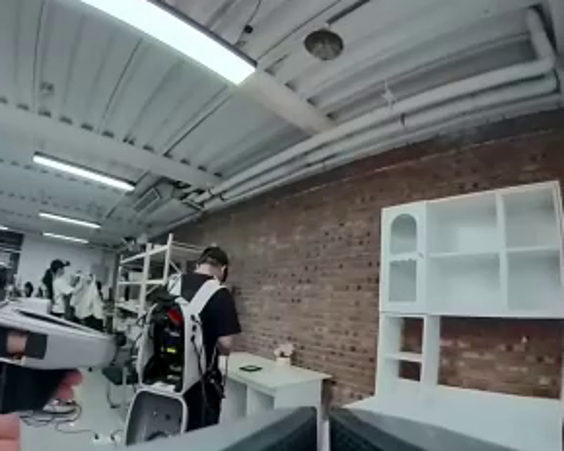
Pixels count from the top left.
Point to a white desk.
Answer: (481,415)
